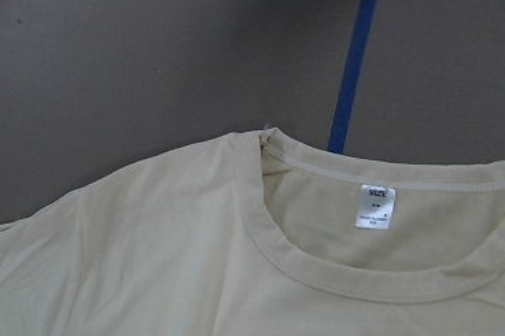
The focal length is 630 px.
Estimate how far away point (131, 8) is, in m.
0.478
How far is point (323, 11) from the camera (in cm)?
42.0
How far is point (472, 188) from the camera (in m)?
0.363
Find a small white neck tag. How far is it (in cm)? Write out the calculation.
Pixel: (376, 199)
Endpoints: (373, 228), (379, 186)
Span in pixels = √((379 - 373)² + (228 - 186)²) = 42 px
Real span ≈ 2.6 cm
Depth = focal length × real span / span in pixels = 630 × 2.6 / 42 = 39.0 cm
